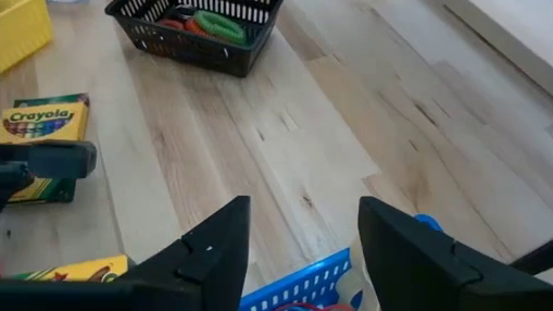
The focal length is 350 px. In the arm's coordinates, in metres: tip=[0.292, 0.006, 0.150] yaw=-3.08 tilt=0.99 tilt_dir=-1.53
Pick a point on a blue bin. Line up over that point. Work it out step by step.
Blue bin: pixel (293, 299)
Going straight down, the gripper lands at: (284, 299)
Offset right in the image: about 0.007 m
Offset up in the image: about 0.004 m
Image right, in the arm's axes = (cos(yaw), sin(yaw)) = (cos(-3.08), sin(-3.08)) = (-0.998, -0.062)
Image up, in the arm's axes = (-sin(yaw), cos(yaw)) = (0.062, -0.998)
Move = offset right * image right + offset up * image up = 0.007 * (-0.998, -0.062) + 0.004 * (0.062, -0.998) = (-0.007, -0.004) m
Goal = tip + move = (0.292, 0.006) + (-0.007, -0.004) = (0.285, 0.002) m
Length of the move = sqrt((-0.007)^2 + (-0.004)^2) = 0.008 m
Already lined up (within 0.02 m)? 0.008 < 0.02, so yes
